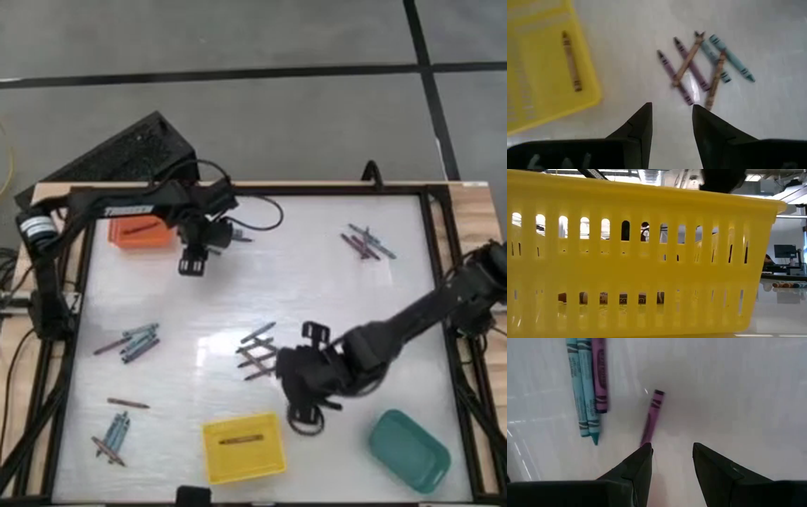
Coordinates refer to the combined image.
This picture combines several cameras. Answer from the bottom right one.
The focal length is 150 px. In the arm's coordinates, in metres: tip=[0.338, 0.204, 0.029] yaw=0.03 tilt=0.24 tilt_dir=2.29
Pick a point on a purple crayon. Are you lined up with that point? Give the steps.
Purple crayon: pixel (650, 418)
Where the gripper would land: (674, 440)
Gap right in the image: about -0.019 m
Gap up in the image: about 0.020 m
Image right, in the arm's axes = (cos(yaw), sin(yaw)) = (cos(0.03), sin(0.03)) = (1.000, 0.030)
Image up, in the arm's axes = (-sin(yaw), cos(yaw)) = (-0.030, 1.000)
Move = gap right * image right + gap up * image up = -0.019 * (1.000, 0.030) + 0.020 * (-0.030, 1.000) = (-0.020, 0.019) m
Target = tip + move = (0.338, 0.204) + (-0.020, 0.019) = (0.318, 0.223) m
Length of the move = sqrt((-0.020)^2 + 0.019^2) = 0.028 m
Lined up (within 0.02 m)? 0.028 >= 0.02, so no
